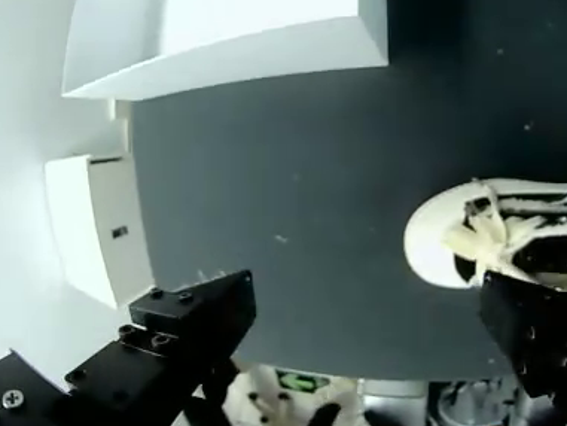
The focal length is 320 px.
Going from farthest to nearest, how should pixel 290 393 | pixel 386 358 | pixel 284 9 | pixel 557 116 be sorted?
1. pixel 290 393
2. pixel 386 358
3. pixel 284 9
4. pixel 557 116

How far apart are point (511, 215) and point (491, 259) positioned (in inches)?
1.70

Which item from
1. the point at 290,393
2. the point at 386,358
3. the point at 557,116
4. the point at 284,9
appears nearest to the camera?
the point at 557,116

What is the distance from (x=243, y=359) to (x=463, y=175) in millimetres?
413

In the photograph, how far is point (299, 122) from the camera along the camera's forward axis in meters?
0.327

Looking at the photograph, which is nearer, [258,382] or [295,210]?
[295,210]

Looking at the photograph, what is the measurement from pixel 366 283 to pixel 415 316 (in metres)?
0.070

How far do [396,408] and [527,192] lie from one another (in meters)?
0.965

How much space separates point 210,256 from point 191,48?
0.287 meters

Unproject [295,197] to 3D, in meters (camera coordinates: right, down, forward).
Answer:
(0.013, -0.017, 0.350)

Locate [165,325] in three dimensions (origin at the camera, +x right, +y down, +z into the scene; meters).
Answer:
(-0.033, 0.030, 0.077)

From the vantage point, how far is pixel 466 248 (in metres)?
0.219

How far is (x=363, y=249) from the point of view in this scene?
33.0 centimetres

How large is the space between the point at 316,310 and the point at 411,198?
0.594 ft

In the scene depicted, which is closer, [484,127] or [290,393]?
[484,127]

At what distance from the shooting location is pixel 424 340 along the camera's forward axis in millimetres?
327

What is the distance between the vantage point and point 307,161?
1.096ft

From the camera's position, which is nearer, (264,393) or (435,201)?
(435,201)

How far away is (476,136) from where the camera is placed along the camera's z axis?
0.828 feet

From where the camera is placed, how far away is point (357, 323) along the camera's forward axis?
0.358 meters

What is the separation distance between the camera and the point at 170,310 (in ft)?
0.264

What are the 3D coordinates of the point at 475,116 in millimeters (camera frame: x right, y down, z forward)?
(180, -90, 249)

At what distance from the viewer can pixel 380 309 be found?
34.0 cm
